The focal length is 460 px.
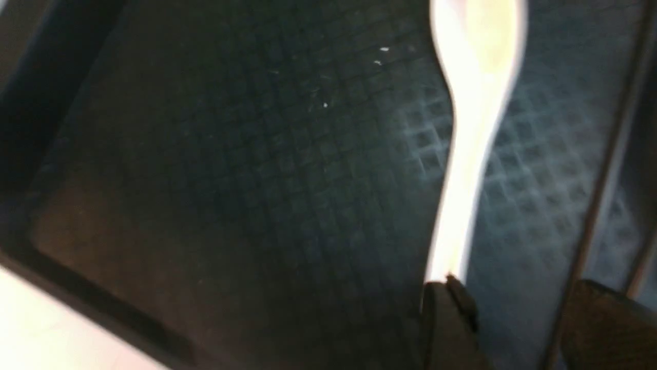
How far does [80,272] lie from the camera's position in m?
0.232

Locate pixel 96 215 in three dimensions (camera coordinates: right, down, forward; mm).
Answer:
(-122, 11, 236)

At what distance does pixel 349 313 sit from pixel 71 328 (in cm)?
13.8

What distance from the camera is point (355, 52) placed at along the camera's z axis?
0.232m

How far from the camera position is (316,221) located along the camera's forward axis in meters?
0.222

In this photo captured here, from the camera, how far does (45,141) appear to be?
0.787 ft

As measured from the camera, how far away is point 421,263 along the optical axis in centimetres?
21.2

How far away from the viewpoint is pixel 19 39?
8.73 inches

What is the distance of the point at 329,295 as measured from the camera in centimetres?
21.6

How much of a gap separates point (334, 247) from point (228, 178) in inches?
2.50

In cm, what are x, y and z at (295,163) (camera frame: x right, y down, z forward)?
(-2.1, -1.5, 22.8)

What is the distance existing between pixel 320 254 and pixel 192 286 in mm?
64

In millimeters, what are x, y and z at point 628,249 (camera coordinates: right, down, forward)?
(124, 24, 200)

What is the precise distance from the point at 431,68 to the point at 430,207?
0.067 metres

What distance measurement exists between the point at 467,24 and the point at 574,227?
0.105 metres

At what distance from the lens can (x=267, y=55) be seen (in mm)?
238

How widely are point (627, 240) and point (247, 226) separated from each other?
170 mm

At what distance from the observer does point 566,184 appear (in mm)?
207
